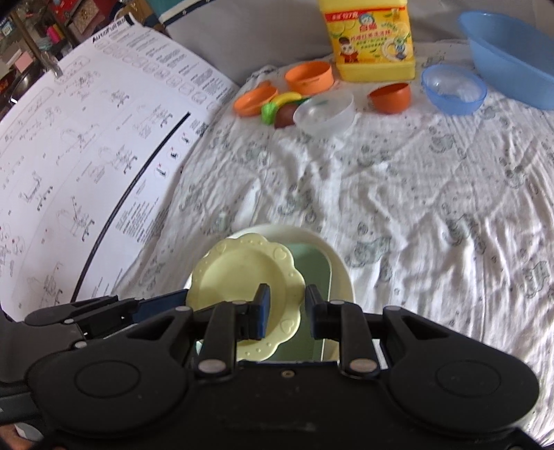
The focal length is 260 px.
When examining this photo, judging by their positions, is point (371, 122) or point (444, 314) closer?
point (444, 314)

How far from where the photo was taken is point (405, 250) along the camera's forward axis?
0.230 m

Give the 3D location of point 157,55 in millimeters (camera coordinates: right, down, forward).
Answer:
(-350, -471, 517)

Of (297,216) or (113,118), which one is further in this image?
(113,118)

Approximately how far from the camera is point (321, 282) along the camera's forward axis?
0.739 ft

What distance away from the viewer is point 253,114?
454 millimetres

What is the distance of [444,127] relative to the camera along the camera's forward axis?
0.961 ft

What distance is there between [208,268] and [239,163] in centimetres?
25.5

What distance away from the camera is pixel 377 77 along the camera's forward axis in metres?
0.388

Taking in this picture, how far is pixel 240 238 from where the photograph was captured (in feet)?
0.607

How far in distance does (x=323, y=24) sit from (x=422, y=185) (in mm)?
463

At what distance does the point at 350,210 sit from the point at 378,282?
0.087 m

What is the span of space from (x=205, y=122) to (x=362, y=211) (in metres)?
0.456

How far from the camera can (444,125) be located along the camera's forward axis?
29.4 cm

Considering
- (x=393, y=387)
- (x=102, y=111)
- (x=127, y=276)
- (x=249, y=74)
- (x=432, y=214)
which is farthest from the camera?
(x=249, y=74)

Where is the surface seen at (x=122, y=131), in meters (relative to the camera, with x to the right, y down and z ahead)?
(-0.344, -0.206, 0.432)

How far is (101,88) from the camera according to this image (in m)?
0.419

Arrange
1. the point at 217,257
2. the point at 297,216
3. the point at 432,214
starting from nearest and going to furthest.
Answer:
the point at 217,257 → the point at 432,214 → the point at 297,216

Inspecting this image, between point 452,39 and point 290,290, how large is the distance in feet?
1.971

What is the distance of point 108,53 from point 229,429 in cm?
79.5

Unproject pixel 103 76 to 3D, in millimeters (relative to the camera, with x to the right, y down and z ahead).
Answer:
(-447, -372, 424)

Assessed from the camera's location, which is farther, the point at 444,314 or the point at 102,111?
the point at 102,111

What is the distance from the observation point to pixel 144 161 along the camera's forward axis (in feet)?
1.465
